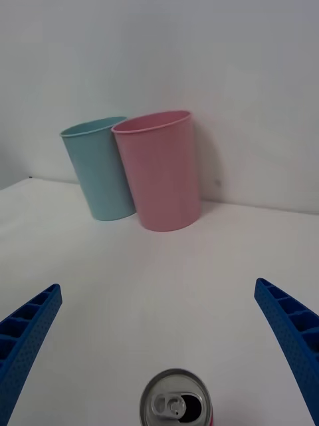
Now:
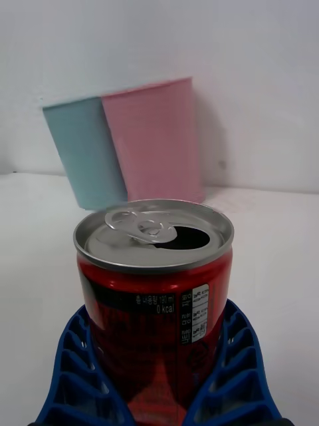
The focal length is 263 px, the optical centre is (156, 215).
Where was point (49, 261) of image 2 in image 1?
[71, 269]
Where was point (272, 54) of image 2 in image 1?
[258, 96]
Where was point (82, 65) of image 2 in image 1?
[95, 91]
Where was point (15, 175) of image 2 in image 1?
[31, 181]
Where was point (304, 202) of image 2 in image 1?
[285, 220]
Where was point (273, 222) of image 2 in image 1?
[257, 239]
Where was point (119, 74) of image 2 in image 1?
[128, 101]
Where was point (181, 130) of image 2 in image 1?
[180, 160]
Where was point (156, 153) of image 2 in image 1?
[160, 179]
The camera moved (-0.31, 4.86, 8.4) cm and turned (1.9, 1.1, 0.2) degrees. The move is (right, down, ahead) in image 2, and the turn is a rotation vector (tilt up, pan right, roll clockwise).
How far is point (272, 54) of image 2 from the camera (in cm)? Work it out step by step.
Match in image 1: (258, 96)
Lens distortion: small
With the camera's turn undone = (258, 96) rotated by (-1.9, -1.1, -0.2) degrees = (250, 107)
Disparity in y = 107 - 54 = 53 px
Pixels from centre = 107 - 215 = -108 px
Depth = (focal length * move down - pixels from centre * move ahead) / disparity = (263 * 4.86 - (-108) * 8.4) / 53 = (1278.18 - (-907.2)) / 53 = 2185.38 / 53 = 41.2 cm
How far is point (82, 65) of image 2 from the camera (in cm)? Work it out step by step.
Match in image 1: (95, 91)
Lens distortion: small
With the camera's turn undone = (95, 91) rotated by (-1.9, -1.1, -0.2) degrees = (90, 101)
Disparity in y = 101 - 65 = 36 px
Pixels from centre = 101 - 215 = -114 px
Depth = (focal length * move down - pixels from centre * move ahead) / disparity = (263 * 4.86 - (-114) * 8.4) / 36 = (1278.18 - (-957.6)) / 36 = 2235.78 / 36 = 62.1 cm
